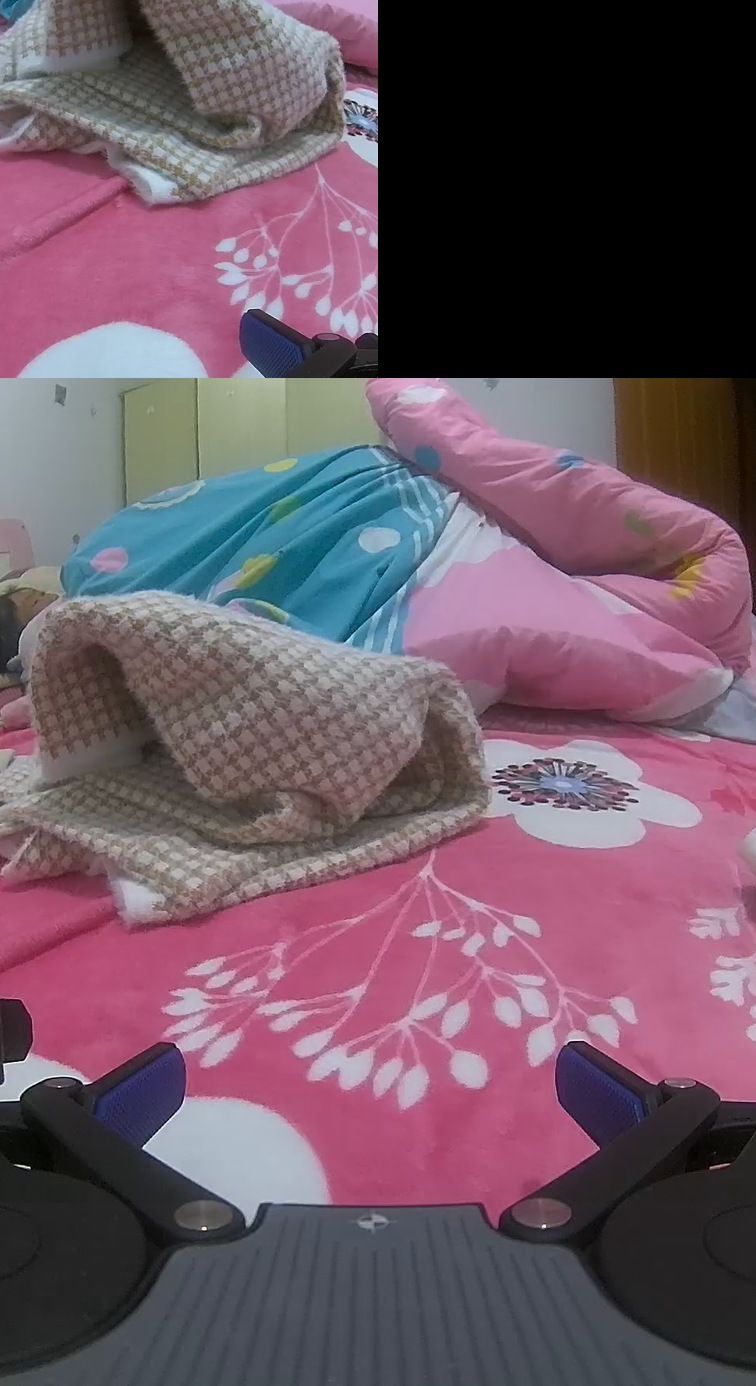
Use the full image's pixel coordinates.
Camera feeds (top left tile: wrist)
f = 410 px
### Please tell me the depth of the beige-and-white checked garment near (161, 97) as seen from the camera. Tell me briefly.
346 millimetres.

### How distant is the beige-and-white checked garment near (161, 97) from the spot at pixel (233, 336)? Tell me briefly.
Somewhere around 212 millimetres.

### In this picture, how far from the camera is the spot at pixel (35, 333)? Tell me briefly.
Maybe 193 millimetres.

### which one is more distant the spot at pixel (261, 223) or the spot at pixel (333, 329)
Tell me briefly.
It would be the spot at pixel (261, 223).

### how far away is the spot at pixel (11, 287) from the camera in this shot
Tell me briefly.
About 212 millimetres from the camera.

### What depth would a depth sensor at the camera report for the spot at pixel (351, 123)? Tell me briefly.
The depth is 510 millimetres.

